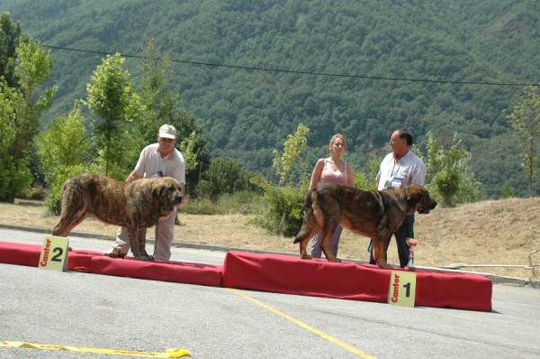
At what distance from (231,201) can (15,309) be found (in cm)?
3725

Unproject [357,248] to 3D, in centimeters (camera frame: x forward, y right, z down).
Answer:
(2292, 265, 208)

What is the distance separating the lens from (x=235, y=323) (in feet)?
25.1

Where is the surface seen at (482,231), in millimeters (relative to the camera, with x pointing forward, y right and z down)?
(25344, 7112, 1729)

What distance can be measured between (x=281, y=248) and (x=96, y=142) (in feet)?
42.1

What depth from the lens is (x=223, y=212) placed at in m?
41.8

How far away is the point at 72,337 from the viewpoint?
625 centimetres

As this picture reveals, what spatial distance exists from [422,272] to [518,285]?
8.39m

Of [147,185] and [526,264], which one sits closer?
[147,185]

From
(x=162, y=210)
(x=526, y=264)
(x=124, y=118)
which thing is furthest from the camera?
(x=124, y=118)

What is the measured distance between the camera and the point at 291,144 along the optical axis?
2178 inches

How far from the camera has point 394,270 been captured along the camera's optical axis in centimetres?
1048

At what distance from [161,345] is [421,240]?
19849mm

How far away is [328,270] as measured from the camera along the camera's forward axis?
10.4 metres

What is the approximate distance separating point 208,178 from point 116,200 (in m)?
63.6

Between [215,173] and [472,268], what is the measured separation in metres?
55.2

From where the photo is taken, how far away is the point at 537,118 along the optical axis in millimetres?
46844

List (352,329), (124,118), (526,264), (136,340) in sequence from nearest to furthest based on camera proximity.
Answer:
1. (136,340)
2. (352,329)
3. (526,264)
4. (124,118)

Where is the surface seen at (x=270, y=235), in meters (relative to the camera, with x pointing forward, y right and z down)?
(24.70, 0.01, 1.83)

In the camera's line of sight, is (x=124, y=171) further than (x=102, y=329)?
Yes

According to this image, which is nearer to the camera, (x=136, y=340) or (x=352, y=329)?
(x=136, y=340)

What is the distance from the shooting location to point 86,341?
616 cm

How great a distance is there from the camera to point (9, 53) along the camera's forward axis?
63031mm
